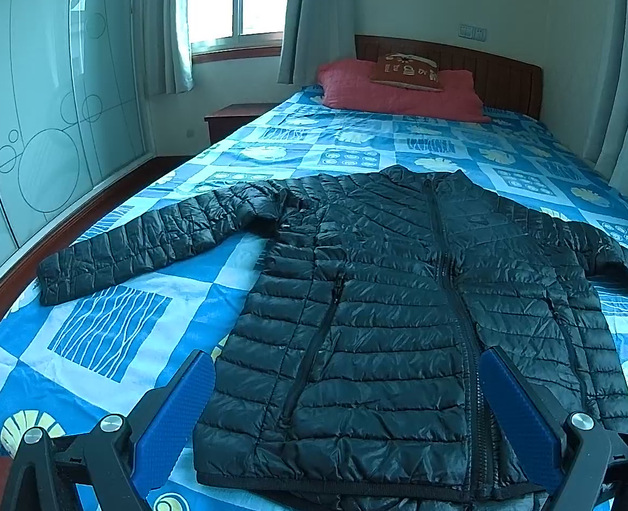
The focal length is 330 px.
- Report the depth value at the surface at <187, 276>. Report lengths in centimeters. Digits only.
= 44.6
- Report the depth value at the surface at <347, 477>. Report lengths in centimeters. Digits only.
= 19.9
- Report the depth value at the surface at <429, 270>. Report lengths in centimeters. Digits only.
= 43.1
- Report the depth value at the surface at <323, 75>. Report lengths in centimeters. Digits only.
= 159.8
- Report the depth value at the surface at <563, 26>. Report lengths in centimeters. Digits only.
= 101.8
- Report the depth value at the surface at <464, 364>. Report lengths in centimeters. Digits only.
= 28.3
